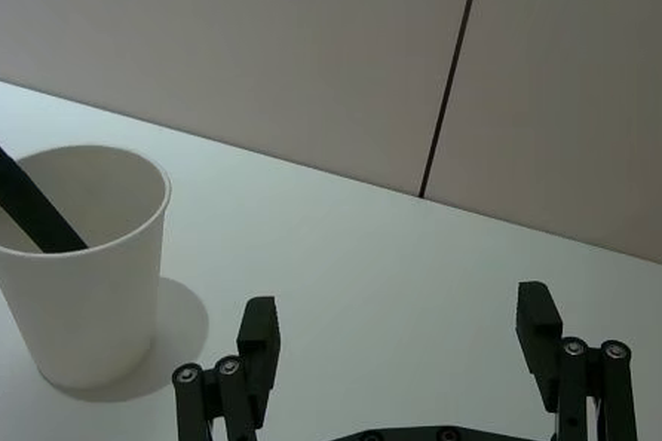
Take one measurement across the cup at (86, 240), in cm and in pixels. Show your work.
Real size: about 12.8 cm
Opposite edges: (41, 152), (144, 354)
Size in pixels = sqrt((144 - 41)^2 + (354 - 152)^2) = 227 px
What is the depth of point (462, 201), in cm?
50.6
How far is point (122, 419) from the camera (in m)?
0.310
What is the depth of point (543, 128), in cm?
45.3
